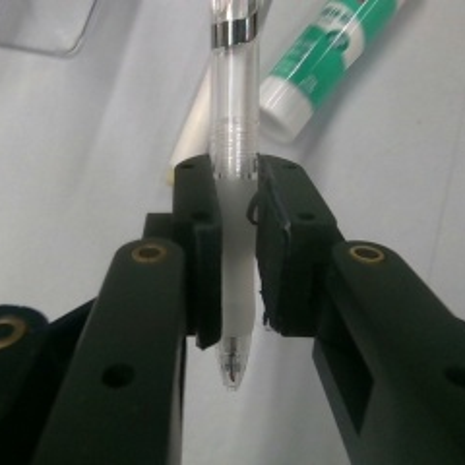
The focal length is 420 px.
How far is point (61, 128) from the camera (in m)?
0.204
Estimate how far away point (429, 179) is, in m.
0.168
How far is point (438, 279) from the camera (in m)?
0.160
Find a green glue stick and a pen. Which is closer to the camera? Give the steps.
Green glue stick: pixel (307, 74), depth ~ 16.1 cm
Pen: pixel (235, 45), depth ~ 8.7 cm
Depths: 8.7 < 16.1
Closer: pen
